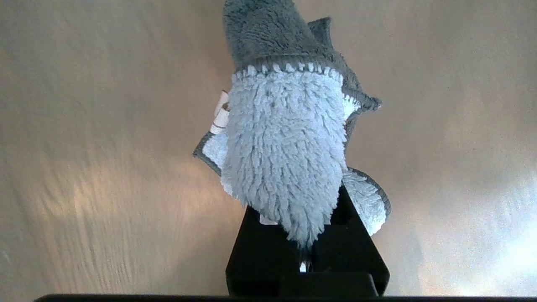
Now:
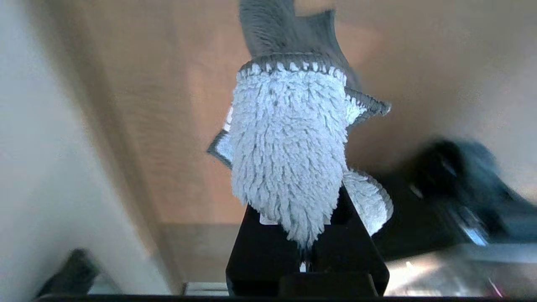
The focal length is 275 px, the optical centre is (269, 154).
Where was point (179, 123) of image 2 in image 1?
[21, 251]
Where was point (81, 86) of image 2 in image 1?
out of view
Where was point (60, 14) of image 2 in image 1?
out of view
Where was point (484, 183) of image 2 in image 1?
out of view
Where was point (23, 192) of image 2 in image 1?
out of view
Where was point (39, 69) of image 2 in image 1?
out of view
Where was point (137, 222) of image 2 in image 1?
out of view
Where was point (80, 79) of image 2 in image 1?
out of view
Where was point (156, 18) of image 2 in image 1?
out of view
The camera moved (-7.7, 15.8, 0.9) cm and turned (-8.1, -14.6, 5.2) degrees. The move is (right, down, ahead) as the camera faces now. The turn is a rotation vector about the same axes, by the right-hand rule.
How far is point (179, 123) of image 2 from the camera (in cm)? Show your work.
Match in image 1: (21, 251)
Lens distortion: small
Without the rotation = (21, 251) rotated by (8.1, 14.6, -5.2) degrees = (138, 212)
Shift in y = 212 − 123 = 89 px
Pixels from centre = 212 − 154 = 58 px
Depth = (focal length × move down − pixels from centre × move ahead) ÷ shift = (275 × 15.8 − 58 × 0.9) ÷ 89 = (4345 − 52.2) ÷ 89 = 4292.8 ÷ 89 = 48.2 cm
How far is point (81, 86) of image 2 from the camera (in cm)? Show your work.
Match in image 1: out of view, so can't triangulate
Depth ≈ 38.0 cm
